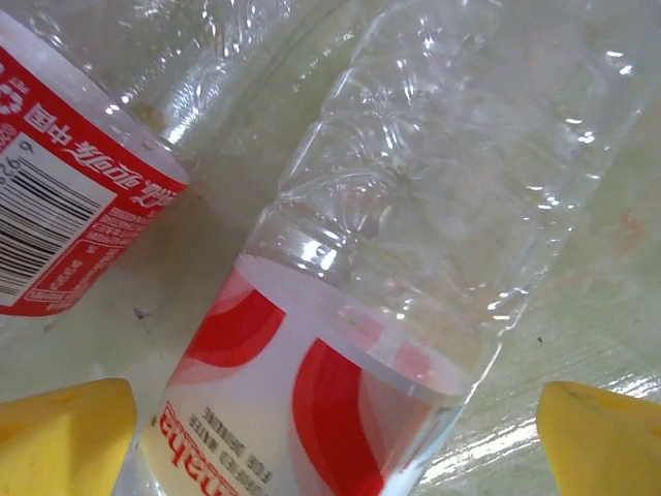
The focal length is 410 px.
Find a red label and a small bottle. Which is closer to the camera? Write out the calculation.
Red label: pixel (79, 196), depth ≈ 8.0 cm
Small bottle: pixel (478, 118), depth ≈ 13.7 cm
Depths: 8.0 < 13.7
Answer: red label
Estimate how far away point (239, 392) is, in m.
0.08
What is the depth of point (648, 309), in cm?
14.6
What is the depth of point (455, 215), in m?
0.14
